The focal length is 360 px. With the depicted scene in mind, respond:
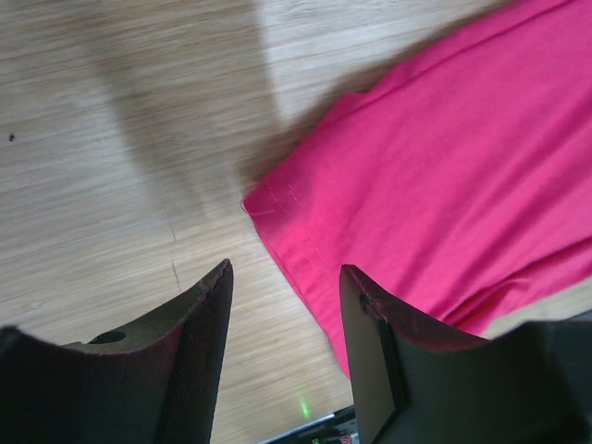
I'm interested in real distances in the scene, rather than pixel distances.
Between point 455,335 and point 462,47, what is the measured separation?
0.389ft

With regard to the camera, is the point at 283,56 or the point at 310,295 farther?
the point at 310,295

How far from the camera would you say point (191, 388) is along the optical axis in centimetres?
8.4

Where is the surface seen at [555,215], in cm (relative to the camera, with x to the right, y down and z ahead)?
(18.8, -0.6, 26.1)

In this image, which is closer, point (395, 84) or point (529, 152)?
point (395, 84)

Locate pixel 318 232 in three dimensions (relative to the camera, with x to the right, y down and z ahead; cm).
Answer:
(1.1, 0.4, 19.0)

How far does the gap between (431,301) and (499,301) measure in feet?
0.21

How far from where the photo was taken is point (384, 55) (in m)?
0.14

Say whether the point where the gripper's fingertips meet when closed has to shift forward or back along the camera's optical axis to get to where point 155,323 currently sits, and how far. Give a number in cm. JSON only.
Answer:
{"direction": "back", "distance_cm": 6.5}

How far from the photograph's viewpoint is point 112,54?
0.11 meters

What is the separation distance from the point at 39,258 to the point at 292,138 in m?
0.12

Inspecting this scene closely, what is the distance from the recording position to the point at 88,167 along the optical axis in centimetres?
12.8

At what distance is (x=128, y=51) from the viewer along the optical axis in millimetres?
107

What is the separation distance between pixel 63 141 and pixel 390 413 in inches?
4.95

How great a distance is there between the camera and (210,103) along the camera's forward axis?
126mm

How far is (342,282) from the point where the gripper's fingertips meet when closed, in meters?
0.02

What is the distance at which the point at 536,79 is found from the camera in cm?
16.6

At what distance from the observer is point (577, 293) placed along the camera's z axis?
41.5cm

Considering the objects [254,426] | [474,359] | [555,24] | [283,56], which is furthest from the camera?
[254,426]

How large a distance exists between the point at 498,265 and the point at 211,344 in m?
0.26

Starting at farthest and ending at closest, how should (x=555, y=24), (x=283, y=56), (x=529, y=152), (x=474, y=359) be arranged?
(x=529, y=152)
(x=555, y=24)
(x=283, y=56)
(x=474, y=359)

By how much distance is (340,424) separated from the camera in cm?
44.3

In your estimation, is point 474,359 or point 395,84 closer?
point 474,359

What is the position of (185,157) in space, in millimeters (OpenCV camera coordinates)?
(-42, -25, 138)

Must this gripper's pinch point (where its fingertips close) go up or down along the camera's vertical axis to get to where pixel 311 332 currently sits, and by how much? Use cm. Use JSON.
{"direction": "down", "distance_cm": 6.2}

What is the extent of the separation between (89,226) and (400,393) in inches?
5.19

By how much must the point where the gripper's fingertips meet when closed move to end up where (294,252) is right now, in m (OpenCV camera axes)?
(0.002, -0.003, 0.042)
